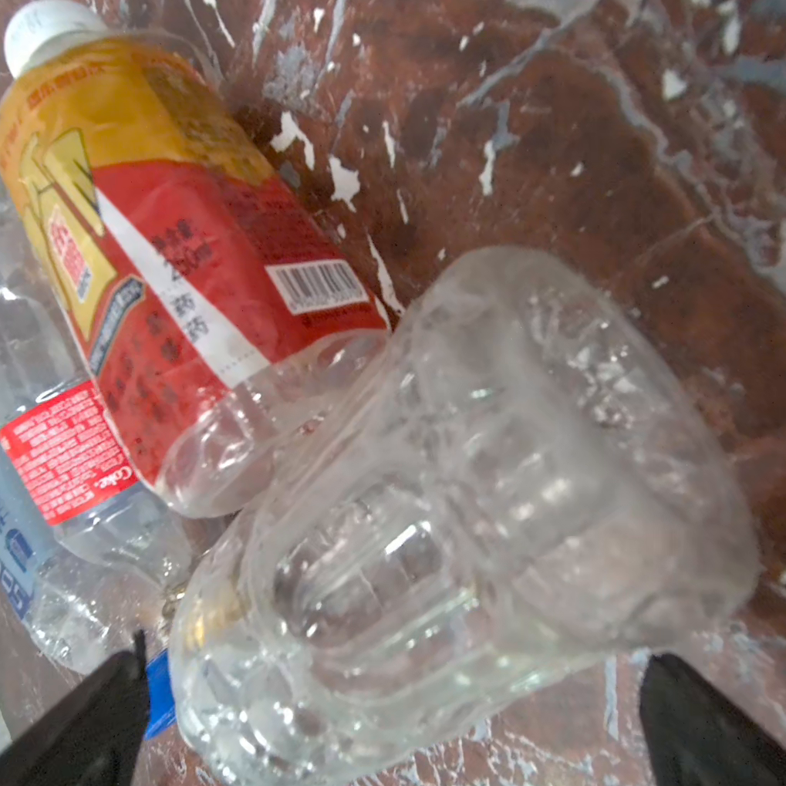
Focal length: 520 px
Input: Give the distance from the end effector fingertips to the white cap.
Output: 17.2 cm.
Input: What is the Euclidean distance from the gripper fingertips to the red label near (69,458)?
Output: 11.1 cm.
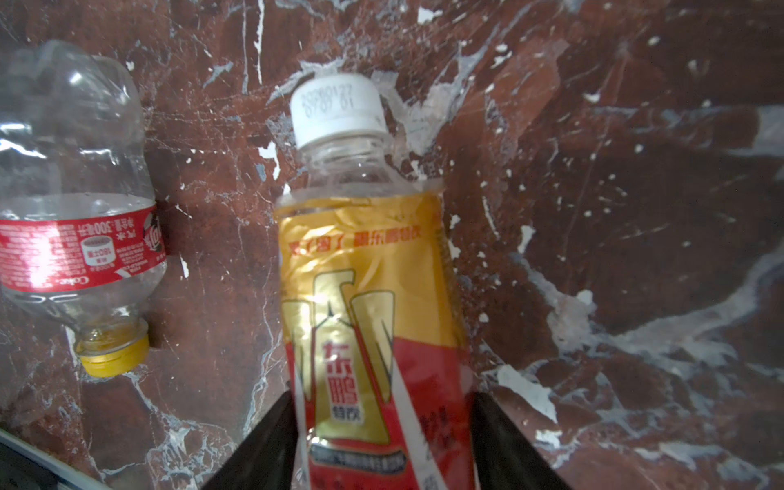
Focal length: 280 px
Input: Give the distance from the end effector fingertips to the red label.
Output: 14.9 cm.
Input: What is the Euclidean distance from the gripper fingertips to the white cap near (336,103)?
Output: 9.2 cm.
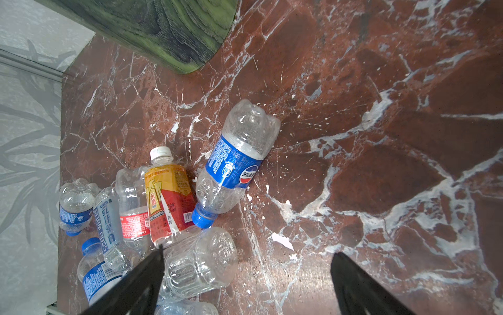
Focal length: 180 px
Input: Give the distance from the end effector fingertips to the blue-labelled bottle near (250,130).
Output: 11.7 cm.
